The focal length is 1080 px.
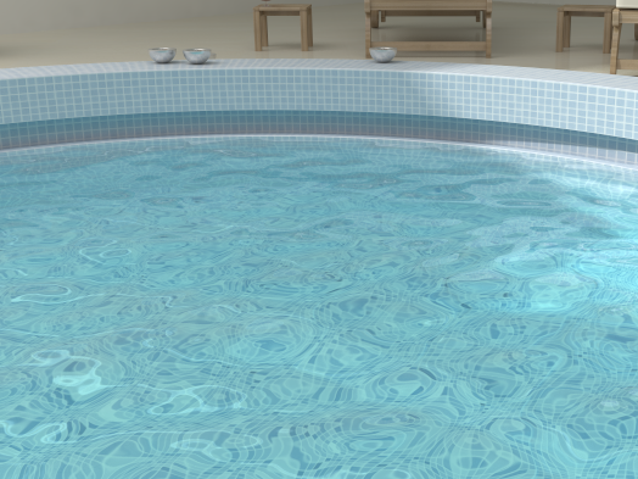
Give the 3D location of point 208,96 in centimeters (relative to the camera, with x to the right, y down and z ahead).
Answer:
(-53, -69, 535)

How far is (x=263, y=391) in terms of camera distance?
97.3 inches

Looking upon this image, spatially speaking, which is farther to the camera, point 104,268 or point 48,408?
point 104,268

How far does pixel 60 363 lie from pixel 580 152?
9.44 ft

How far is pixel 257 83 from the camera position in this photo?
533cm

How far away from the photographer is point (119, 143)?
533 centimetres

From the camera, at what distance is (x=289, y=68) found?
5287 millimetres

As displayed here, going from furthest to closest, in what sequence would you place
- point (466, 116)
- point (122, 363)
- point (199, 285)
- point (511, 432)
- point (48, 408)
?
point (466, 116) > point (199, 285) > point (122, 363) > point (48, 408) > point (511, 432)

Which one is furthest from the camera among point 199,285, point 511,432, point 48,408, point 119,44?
point 119,44

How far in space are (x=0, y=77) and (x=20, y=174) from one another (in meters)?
0.64

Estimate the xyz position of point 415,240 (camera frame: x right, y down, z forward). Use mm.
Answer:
(324, 4, 3596)

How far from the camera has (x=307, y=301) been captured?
10.0ft

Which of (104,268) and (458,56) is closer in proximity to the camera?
(104,268)

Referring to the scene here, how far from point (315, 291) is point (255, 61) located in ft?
8.65

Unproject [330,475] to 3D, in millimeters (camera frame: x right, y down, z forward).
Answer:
(22, 457, 2079)

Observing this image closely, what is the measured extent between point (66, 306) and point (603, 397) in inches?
60.1

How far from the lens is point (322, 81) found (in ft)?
17.3

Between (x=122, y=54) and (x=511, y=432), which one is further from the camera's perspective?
(x=122, y=54)

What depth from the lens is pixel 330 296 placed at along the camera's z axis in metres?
3.09

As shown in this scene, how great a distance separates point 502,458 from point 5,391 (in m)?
1.16

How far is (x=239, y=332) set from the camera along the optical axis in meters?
2.84

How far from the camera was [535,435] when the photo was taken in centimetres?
220

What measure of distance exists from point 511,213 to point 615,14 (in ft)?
6.12
